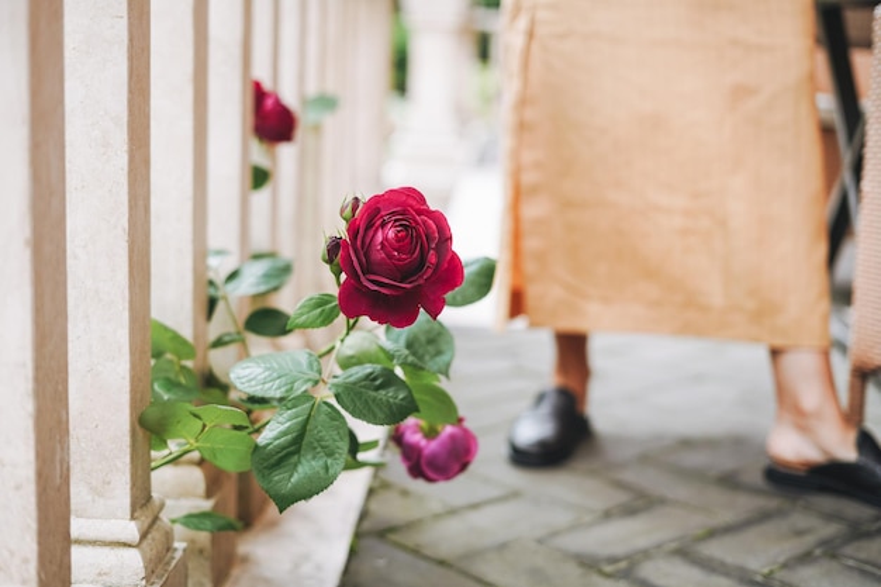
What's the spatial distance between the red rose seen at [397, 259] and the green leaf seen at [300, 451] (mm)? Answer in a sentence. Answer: My estimate is 162 mm.
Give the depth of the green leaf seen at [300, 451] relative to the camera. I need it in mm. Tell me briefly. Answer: Looks like 1165 mm.
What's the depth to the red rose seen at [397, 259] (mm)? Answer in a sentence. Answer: It's roughly 1097 mm from the lens.
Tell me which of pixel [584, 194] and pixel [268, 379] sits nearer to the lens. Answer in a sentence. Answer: Pixel [268, 379] is closest.
